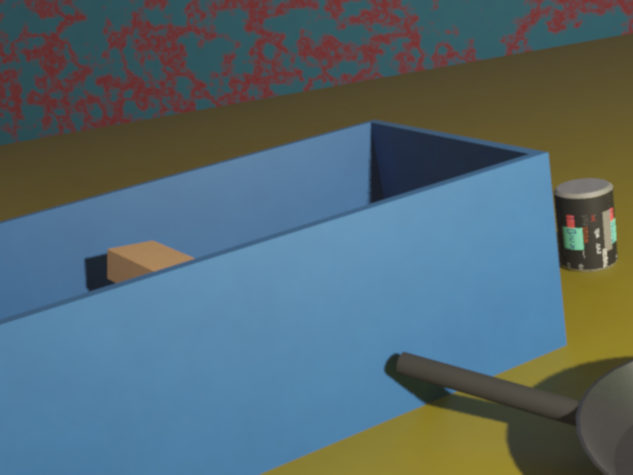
point (x=527, y=245) or point (x=107, y=200) farther away ... point (x=107, y=200)
measured distance point (x=399, y=166) to the can located at (x=586, y=224) ... 263 mm
the can located at (x=586, y=224) z-depth ... 917 mm
distance from camera to point (x=399, y=166) ... 1011 mm
